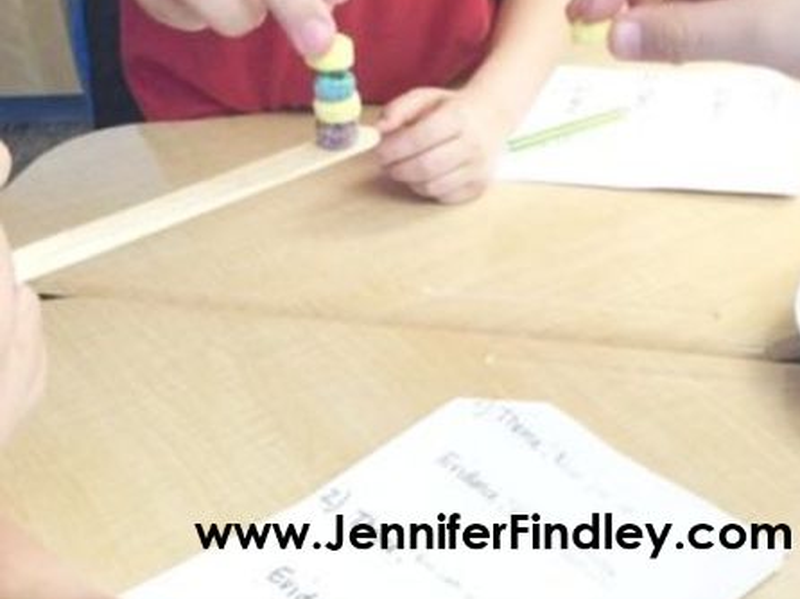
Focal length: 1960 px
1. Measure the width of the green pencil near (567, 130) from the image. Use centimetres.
Roughly 0.8 centimetres
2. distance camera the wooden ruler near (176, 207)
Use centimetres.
Roughly 124.5 centimetres
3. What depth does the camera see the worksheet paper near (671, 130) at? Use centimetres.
Roughly 135.6 centimetres
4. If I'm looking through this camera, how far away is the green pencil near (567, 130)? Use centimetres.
Roughly 136.9 centimetres
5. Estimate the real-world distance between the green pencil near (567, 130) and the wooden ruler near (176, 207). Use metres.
Roughly 0.288 metres
